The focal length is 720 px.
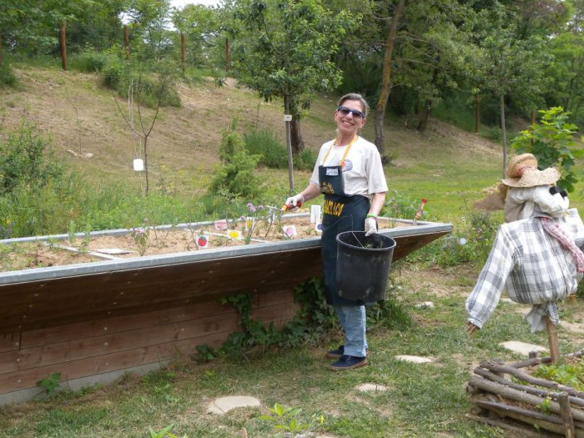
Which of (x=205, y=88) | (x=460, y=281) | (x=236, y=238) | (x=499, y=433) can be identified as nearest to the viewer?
(x=499, y=433)

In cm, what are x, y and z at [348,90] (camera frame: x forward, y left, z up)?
(2951, -231, 525)

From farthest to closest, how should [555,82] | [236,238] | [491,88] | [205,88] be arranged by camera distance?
[555,82], [205,88], [491,88], [236,238]

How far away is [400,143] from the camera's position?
2760 centimetres

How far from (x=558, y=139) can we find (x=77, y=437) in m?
5.88

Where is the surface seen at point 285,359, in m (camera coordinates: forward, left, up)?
(5.26, 0.05, -1.04)

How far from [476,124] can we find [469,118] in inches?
42.9

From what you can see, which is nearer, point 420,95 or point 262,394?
point 262,394

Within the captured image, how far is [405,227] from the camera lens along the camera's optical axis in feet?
20.2

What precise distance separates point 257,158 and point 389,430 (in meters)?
6.48

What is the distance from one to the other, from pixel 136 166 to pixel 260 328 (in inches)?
140

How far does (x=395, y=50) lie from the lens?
2425 cm

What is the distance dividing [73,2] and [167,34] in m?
4.08

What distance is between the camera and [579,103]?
35574 millimetres

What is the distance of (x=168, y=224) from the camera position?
598cm

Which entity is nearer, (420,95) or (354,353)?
(354,353)

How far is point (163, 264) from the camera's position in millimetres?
4282

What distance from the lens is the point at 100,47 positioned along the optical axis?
2535 cm

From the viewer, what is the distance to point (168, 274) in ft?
14.5

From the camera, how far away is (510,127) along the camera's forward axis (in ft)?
116

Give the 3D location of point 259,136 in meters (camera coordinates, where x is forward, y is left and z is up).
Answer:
(19.35, 0.88, 2.21)

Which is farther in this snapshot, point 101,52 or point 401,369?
point 101,52

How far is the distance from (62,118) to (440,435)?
16.1m
